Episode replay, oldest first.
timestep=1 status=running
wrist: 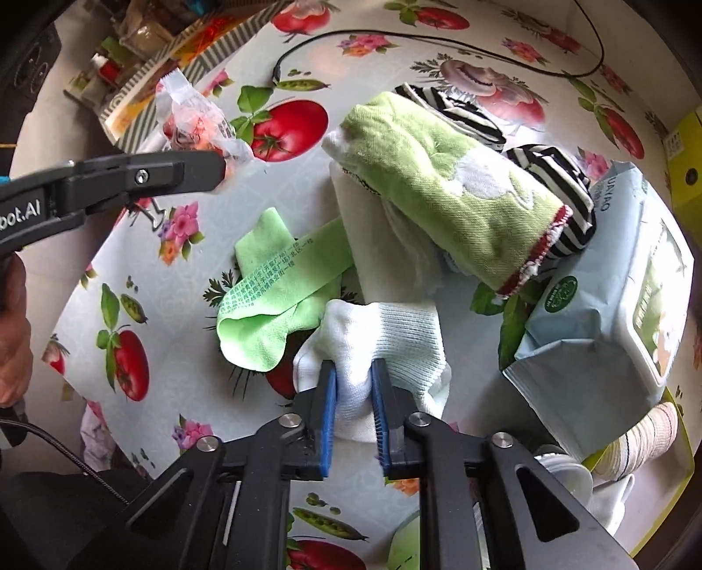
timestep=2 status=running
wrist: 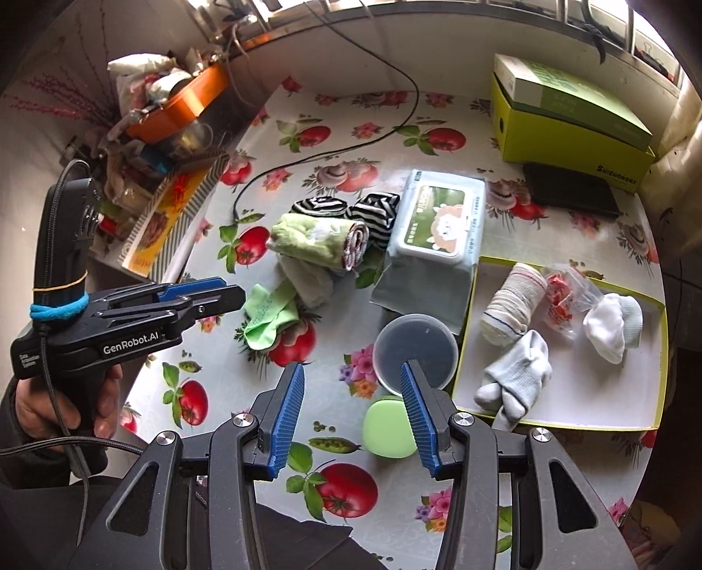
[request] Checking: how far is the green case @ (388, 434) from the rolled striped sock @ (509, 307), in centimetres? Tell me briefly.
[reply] I get 15.3 centimeters.
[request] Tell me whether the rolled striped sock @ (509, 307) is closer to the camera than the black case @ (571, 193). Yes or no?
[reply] Yes.
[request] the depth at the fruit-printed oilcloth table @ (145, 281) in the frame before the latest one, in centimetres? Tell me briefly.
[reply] I'd estimate 19.2 centimeters.
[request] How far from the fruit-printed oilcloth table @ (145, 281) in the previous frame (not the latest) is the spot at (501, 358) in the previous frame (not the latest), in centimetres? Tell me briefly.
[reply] Around 28.3 centimeters, point to point.
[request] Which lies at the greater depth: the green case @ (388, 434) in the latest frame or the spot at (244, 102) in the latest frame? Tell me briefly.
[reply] The spot at (244, 102) in the latest frame is the farther one.
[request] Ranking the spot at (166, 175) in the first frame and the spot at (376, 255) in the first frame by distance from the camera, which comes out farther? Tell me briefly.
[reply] My answer is the spot at (376, 255) in the first frame.
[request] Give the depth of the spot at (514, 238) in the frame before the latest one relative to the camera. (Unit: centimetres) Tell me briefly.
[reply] I'd estimate 8.8 centimeters.
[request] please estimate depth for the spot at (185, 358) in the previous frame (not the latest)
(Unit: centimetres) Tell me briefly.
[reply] Looks like 17.5 centimeters.
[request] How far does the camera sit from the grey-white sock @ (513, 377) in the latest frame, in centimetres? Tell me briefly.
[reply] It's 18.8 centimeters away.
